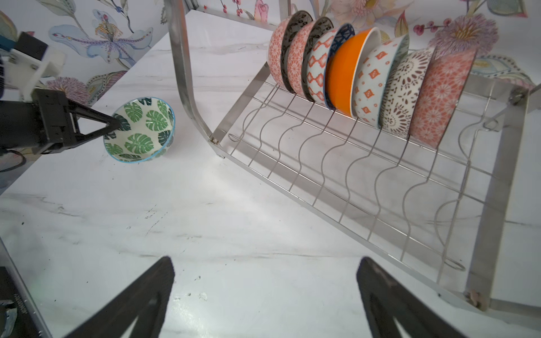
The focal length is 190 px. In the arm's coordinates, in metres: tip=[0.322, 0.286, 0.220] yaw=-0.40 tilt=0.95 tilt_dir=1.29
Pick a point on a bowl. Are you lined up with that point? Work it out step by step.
Bowl: pixel (141, 141)
Where the gripper would land if lowered vertically: (286, 268)
Error right in the image ≈ -0.260 m
Error up in the image ≈ 0.194 m
Image right, in the arm's axes = (cos(yaw), sin(yaw)) = (cos(-0.40), sin(-0.40)) = (0.921, -0.389)
Image up, in the arm's axes = (-sin(yaw), cos(yaw)) = (0.389, 0.921)
Move = error right × image right + error up × image up = -0.260 × (0.921, -0.389) + 0.194 × (0.389, 0.921) = (-0.164, 0.280) m
Goal = tip + move = (0.322, 0.286) + (-0.164, 0.280) = (0.158, 0.566) m
Length of the move = √((-0.164)² + 0.280²) = 0.324 m
Lined up (within 0.02 m)? 0.324 ≥ 0.02, so no
